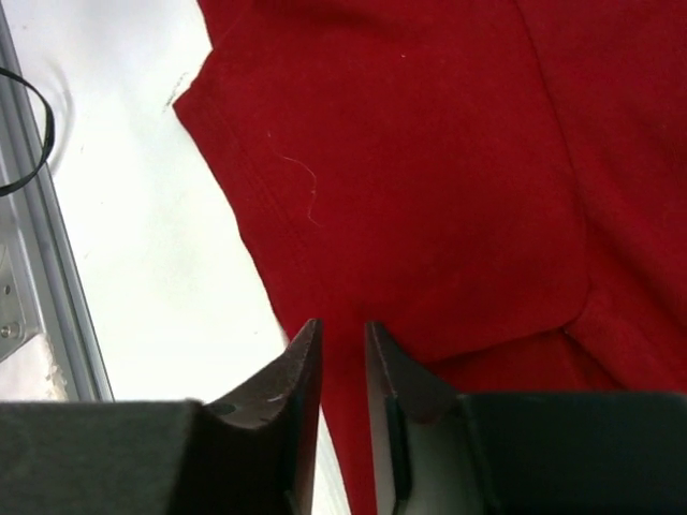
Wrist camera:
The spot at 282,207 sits 206 mm from the camera.
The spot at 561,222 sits 150 mm from the camera.
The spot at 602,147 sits 147 mm from the camera.
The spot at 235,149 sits 222 mm from the camera.
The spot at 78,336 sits 265 mm from the camera.
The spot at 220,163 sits 227 mm from the camera.
